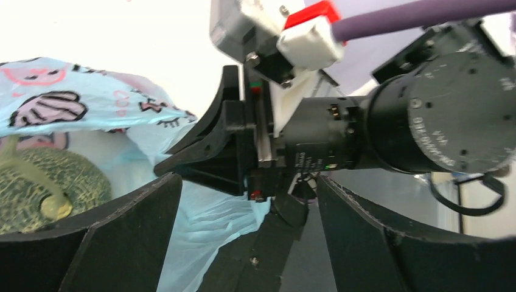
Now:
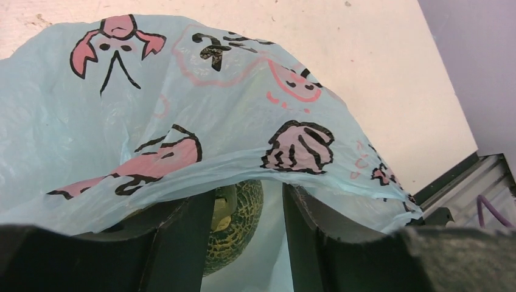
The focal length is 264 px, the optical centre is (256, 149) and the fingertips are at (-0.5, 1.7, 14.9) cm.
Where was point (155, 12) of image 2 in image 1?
out of view
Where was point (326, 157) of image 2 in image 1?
[77, 109]
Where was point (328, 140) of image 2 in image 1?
[75, 98]
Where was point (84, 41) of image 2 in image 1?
out of view
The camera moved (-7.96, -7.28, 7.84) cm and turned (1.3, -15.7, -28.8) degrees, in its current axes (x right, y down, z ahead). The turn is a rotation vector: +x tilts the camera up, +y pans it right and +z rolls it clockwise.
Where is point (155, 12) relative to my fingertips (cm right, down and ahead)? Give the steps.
In image 1: out of view, so can't triangulate
Depth ≈ 29.3 cm
Right of the camera ≈ -11.3 cm
Down from the camera ≈ -15.4 cm
Offset = (right, down, depth) − fingertips = (-11.3, -15.4, 29.3) − (-0.5, 1.7, 14.9) = (-10.8, -17.1, 14.4) cm
Would the fingertips close on that exact spot? no
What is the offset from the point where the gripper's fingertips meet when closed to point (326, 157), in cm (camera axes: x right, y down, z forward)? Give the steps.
In image 1: (77, 109)
Lens distortion: small
Corrected for the turn = (77, 109) rotated by (-1.3, 15.7, 28.8) degrees = (199, 64)
Parallax in x = 199 − 326 = -127 px
Pixels from centre = 199 − 256 = -57 px
Depth = (focal length × move right − pixels from centre × move ahead) / parallax = (264 × (-7.96) − (-57) × 7.84) / (-127) = (-2101.44 − (-446.88)) / (-127) = -1654.56 / (-127) = 13.0 cm
Right of the camera = (x − centre x) × depth / focal length = (326 − 256) × 13.0 / 264 = 3.4 cm
Down from the camera = (y − centre y) × depth / focal length = (157 − 149) × 13.0 / 264 = 0.4 cm
Offset = (right, down, depth) − fingertips = (3.4, 0.4, 13.0) − (-0.5, 1.7, 14.9) = (3.9, -1.3, -1.9) cm
Would the fingertips close on that exact spot? no
